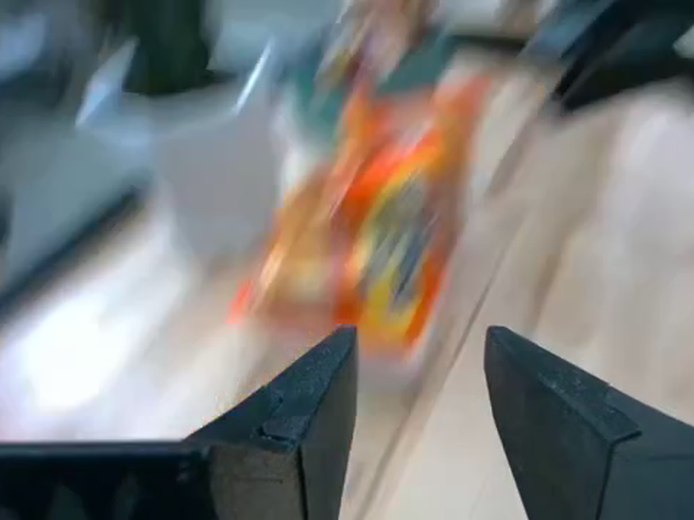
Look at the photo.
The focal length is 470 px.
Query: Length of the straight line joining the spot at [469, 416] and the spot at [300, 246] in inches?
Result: about 6.3 in
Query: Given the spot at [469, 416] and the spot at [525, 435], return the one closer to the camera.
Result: the spot at [525, 435]
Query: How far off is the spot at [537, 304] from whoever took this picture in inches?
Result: about 14.3 in
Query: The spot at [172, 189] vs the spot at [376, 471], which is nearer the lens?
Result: the spot at [376, 471]
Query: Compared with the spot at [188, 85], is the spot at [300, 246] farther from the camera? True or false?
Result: false
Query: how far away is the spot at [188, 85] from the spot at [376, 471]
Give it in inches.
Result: about 11.9 in
